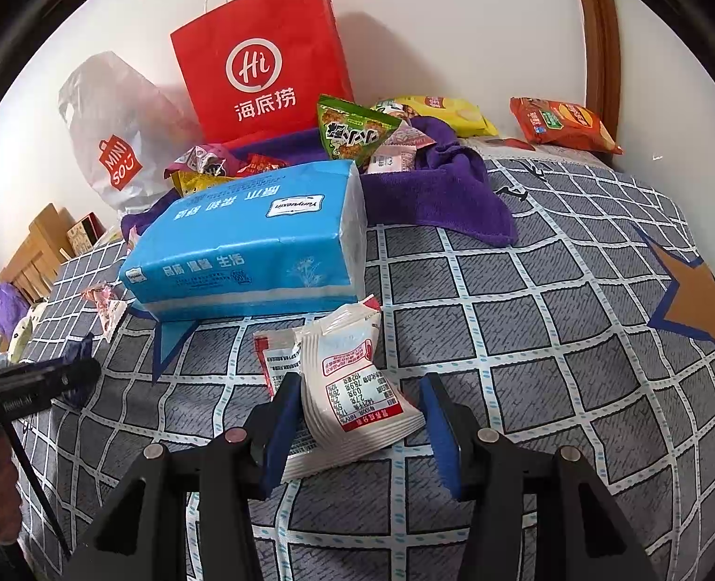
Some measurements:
From where the picture was taken, point 352,509 is about 8.3 cm away.
Straight-line distance, point 378,527 to point 143,281: 18.1 cm.
Between point 143,281 and point 206,503, the more distant from the lens is point 143,281.
Along the camera's viewing axis, point 451,548 is 6.6 cm out.
In this image, the depth of point 378,527 is roughly 7.7 cm.
